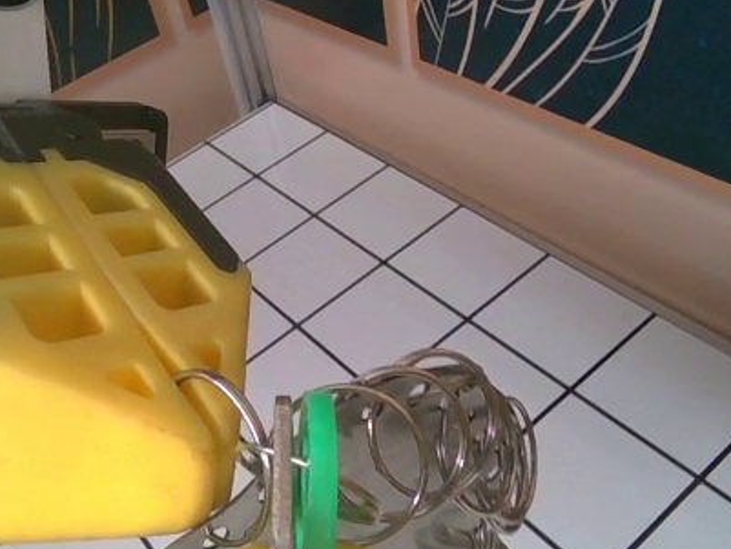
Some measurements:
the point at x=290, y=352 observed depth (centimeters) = 59.3
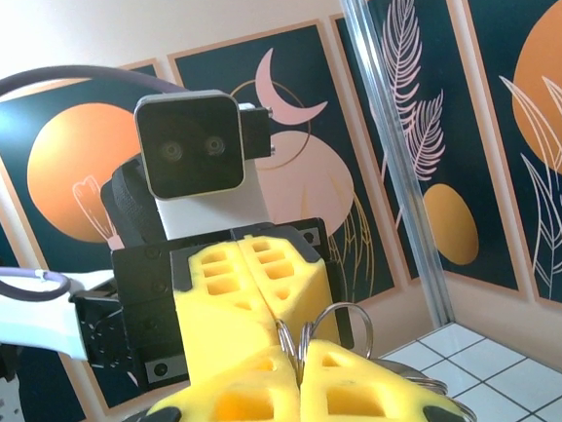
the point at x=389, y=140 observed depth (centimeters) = 85.0
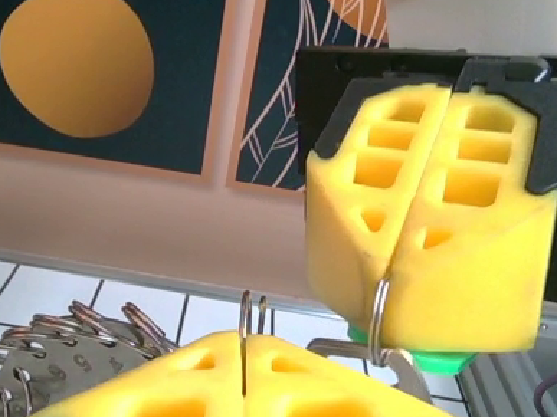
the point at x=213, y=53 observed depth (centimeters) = 60.8
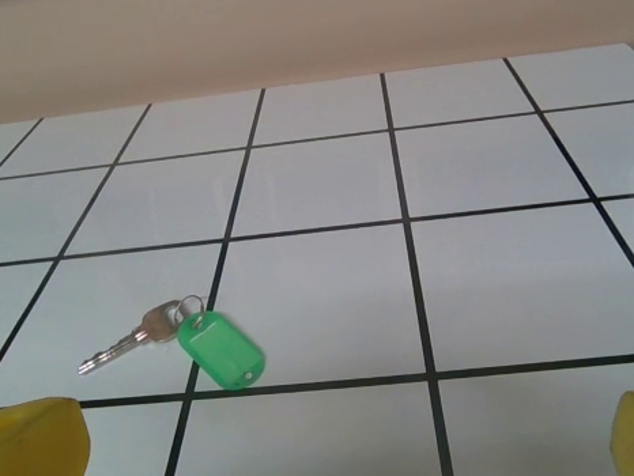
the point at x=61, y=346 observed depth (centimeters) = 25.9
